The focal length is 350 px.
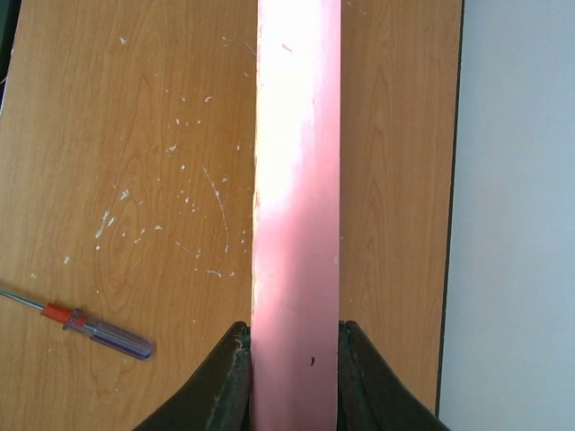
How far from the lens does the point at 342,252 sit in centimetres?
55.6

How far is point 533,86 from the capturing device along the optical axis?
606mm

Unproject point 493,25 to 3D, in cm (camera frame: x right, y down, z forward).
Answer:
(40.8, -37.2, 68.6)

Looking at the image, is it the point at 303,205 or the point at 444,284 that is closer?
the point at 303,205

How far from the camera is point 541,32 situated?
0.606 m

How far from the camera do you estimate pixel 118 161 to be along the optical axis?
40.2cm

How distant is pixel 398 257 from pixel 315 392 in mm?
575

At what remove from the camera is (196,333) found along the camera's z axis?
1.444 ft

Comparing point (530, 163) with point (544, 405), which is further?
point (530, 163)

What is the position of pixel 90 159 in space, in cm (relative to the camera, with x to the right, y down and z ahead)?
(-21.9, -6.1, 38.8)

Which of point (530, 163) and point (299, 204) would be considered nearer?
point (299, 204)

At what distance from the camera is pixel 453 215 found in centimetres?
71.0

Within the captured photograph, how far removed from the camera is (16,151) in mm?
356

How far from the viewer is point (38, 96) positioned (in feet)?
1.202

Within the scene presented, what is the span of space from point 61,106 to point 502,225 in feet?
2.253

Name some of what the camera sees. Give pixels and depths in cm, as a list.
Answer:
- screwdriver [100, 329]: 37.4 cm

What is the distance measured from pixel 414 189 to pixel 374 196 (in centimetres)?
10.0

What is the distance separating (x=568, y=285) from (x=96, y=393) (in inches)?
25.78
